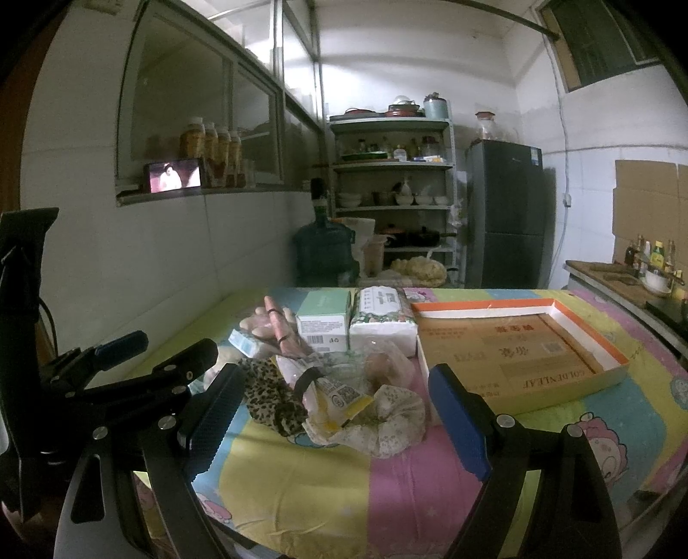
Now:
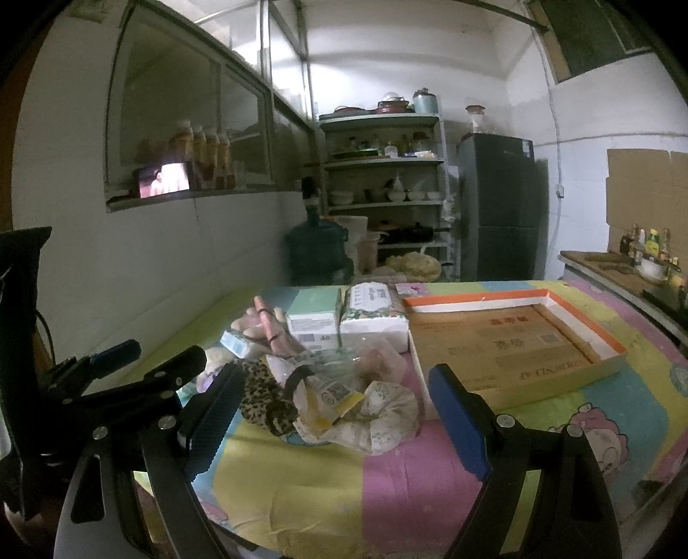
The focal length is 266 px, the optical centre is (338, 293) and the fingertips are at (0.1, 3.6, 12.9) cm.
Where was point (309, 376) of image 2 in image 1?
[319, 378]
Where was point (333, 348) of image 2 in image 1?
[342, 351]
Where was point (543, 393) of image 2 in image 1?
[546, 401]
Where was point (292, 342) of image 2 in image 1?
[300, 344]
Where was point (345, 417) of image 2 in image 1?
[354, 420]
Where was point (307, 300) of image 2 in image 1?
[316, 302]
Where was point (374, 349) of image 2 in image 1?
[383, 353]
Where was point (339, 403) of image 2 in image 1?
[348, 405]
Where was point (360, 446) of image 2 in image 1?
[369, 449]
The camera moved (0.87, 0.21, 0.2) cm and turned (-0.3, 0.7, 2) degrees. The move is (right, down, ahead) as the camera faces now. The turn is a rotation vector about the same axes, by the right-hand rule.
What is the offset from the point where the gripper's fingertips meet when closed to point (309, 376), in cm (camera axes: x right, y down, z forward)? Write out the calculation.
Same point in image 1: (319, 378)
Lens distortion: small
With the camera's turn undone = (319, 378) rotated by (0.3, -0.7, -2) degrees = (319, 377)
Disparity in x = 319 − 309 = 10 px
Pixels from centre = 319 − 338 = -19 px
Depth = (focal length × move right − pixels from centre × move ahead) / disparity = (266 × 0.87 − (-19) × 0.2) / 10 = (231.42 − (-3.8)) / 10 = 235.22 / 10 = 23.5 cm
Right of the camera ≈ -2.7 cm
Down from the camera ≈ 7.6 cm
From the fingertips = (right, down, depth) − fingertips = (-2.7, 7.6, 23.5) − (0.1, 3.6, 12.9) = (-2.8, 4.0, 10.6) cm
Would closing now pinch that exact spot? no
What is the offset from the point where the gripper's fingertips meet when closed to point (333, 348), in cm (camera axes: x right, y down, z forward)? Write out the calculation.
Same point in image 1: (342, 351)
Lens distortion: small
With the camera's turn undone = (342, 351) rotated by (0.3, -0.7, -2) degrees = (341, 349)
Disparity in x = 341 − 333 = 8 px, too small to triangulate
Depth by eye ≈ 34.5 cm
Right of the camera = (x − centre x) × depth / focal length = (333 − 338) × 34.5 / 266 = -0.6 cm
Down from the camera = (y − centre y) × depth / focal length = (348 − 293) × 34.5 / 266 = 7.1 cm
From the fingertips = (right, down, depth) − fingertips = (-0.6, 7.1, 34.5) − (0.1, 3.6, 12.9) = (-0.7, 3.5, 21.6) cm
Would closing now pinch that exact spot? no
